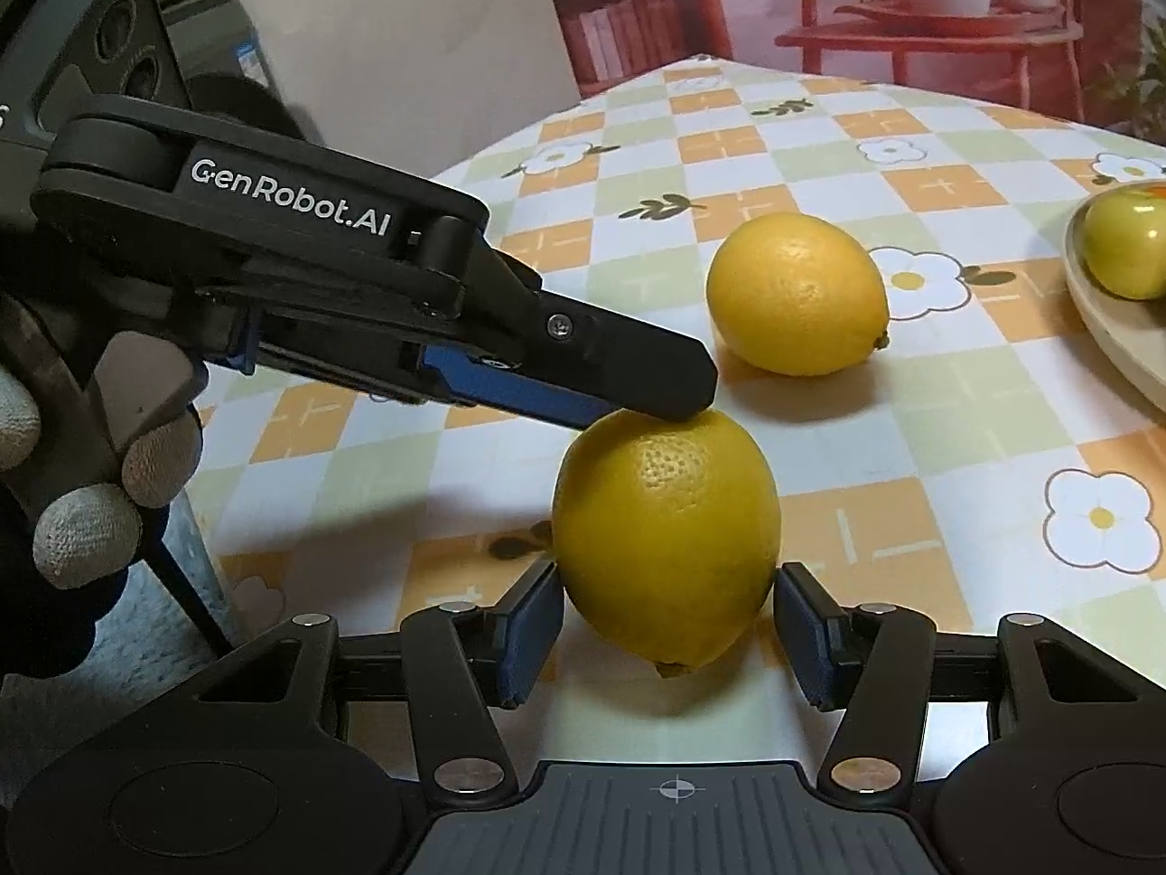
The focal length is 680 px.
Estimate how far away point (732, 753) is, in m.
0.14
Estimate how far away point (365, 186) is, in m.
0.09
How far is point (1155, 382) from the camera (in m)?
0.17
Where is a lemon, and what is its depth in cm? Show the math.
Position in the image: (792, 286)
Opposite edges: (706, 294), (885, 294)
Apparent span = 885 - 706 = 179 px
Physical span ~ 5.8 cm
Depth = focal length * physical span / apparent span = 680 * 5.8 / 179 = 22.0 cm
